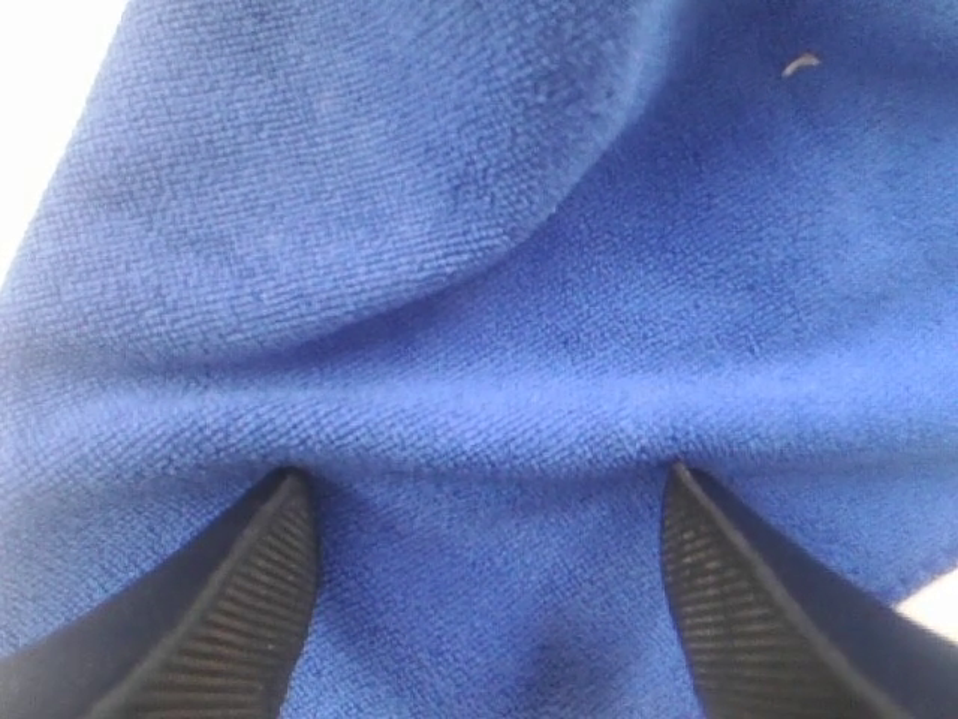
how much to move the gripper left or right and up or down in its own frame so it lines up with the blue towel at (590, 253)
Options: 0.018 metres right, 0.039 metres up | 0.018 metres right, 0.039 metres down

0.018 metres right, 0.039 metres up

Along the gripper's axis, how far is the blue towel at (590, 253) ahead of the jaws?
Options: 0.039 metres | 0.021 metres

0.021 metres

